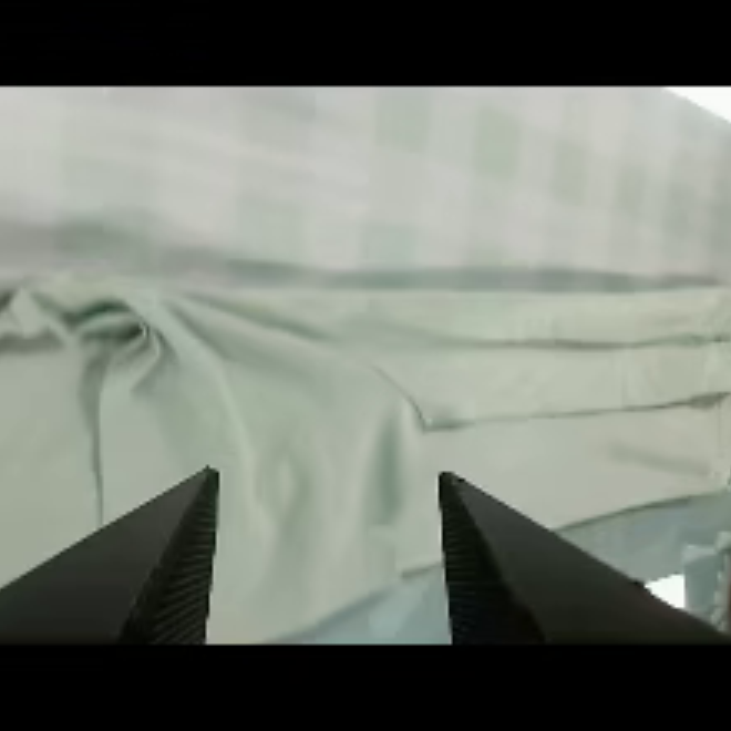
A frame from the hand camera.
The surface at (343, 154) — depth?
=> approx. 39 centimeters
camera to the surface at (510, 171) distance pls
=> approx. 48 centimeters
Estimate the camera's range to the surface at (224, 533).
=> approx. 37 centimeters
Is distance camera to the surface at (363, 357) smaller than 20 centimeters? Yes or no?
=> no
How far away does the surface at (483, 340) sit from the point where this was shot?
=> approx. 48 centimeters
